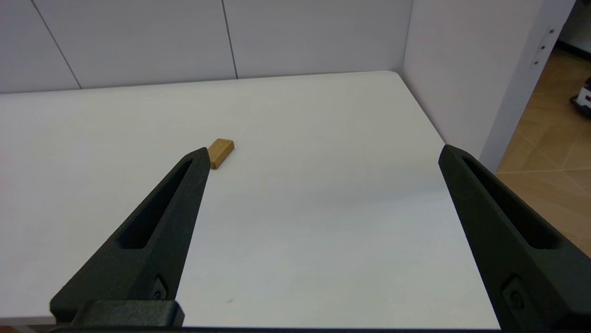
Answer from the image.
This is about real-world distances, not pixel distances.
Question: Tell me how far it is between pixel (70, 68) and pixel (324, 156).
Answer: I get 66.4 centimeters.

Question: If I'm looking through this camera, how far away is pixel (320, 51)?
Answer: Maybe 67.7 centimeters.

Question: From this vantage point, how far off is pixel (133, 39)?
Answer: Roughly 65.3 centimeters from the viewpoint.

